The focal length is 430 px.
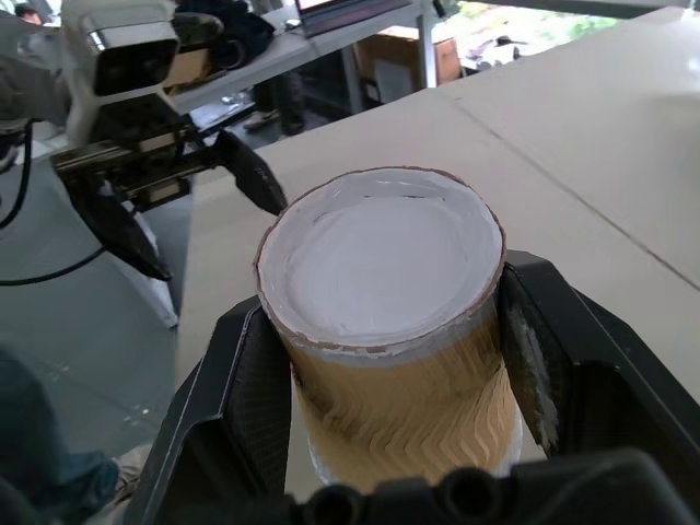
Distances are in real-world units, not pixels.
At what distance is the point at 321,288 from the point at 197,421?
0.111 ft

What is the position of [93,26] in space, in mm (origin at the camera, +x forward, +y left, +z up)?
(193, 114, 108)

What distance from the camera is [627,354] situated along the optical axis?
6.1cm

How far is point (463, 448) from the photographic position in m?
0.09

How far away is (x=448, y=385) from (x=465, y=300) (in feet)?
0.05

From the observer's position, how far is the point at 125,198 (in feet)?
0.73

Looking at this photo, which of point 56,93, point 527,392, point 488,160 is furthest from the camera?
point 488,160

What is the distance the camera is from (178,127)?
9.18 inches

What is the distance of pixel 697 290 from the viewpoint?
29.8 cm

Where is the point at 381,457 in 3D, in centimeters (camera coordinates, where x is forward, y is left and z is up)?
(8.5, -0.7, -3.9)

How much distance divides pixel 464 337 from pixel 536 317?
1.2 cm

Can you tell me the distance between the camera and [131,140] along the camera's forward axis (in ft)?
0.72

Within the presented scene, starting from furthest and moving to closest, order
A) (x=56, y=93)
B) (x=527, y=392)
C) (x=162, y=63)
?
1. (x=56, y=93)
2. (x=162, y=63)
3. (x=527, y=392)

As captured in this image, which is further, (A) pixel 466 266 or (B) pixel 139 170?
(B) pixel 139 170

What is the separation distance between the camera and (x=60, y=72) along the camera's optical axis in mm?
263

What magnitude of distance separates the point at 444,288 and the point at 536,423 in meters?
0.03

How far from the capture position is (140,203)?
0.24 m

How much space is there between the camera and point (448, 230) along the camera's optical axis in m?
0.09

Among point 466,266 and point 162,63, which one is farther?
point 162,63

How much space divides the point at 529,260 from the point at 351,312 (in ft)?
0.12

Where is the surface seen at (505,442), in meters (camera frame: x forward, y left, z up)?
(0.095, -0.036, -0.040)

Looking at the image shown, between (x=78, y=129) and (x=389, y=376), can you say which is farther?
(x=78, y=129)

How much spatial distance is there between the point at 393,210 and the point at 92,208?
17.4cm
